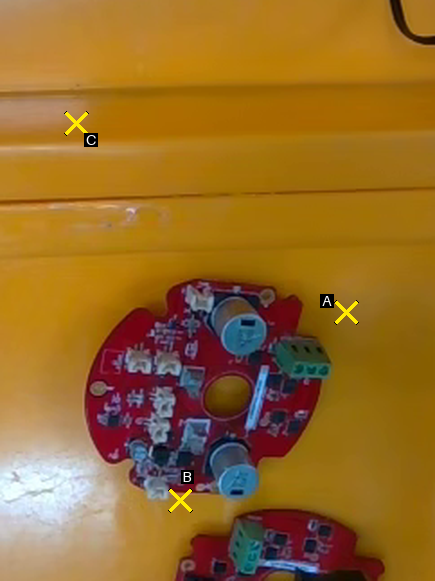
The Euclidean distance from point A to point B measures 0.105m.
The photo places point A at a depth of 0.274m.
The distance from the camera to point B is 0.298m.
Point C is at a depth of 0.195m.
